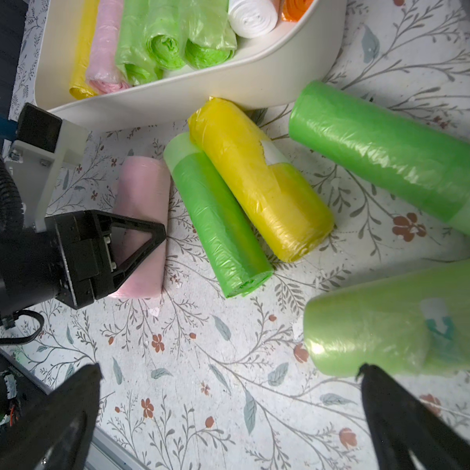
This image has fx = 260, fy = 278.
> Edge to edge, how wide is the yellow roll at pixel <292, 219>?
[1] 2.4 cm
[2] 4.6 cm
2
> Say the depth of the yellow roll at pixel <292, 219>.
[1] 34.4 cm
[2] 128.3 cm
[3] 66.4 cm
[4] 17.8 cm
4
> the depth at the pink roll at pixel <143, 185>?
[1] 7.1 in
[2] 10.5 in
2
